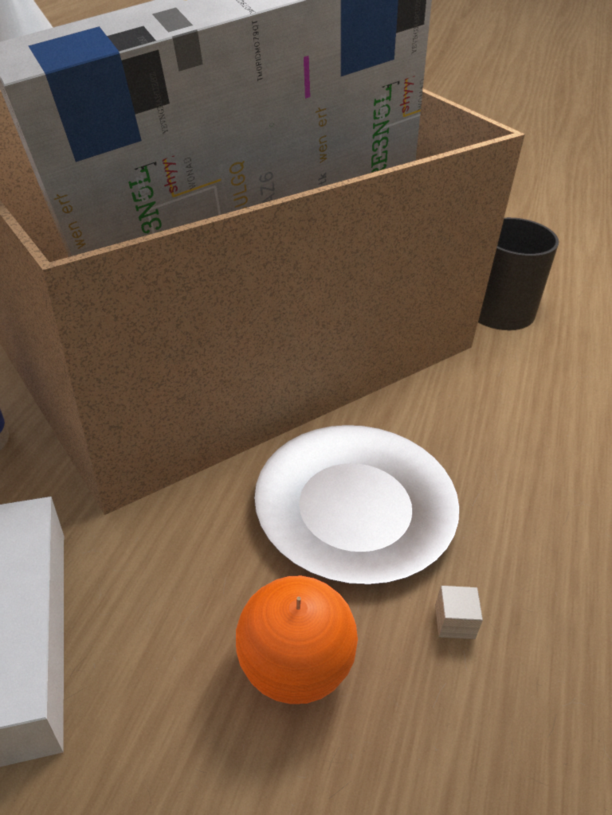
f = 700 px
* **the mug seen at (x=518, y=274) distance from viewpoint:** 27 inches
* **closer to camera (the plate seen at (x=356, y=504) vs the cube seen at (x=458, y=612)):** the cube
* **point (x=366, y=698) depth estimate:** 17 inches
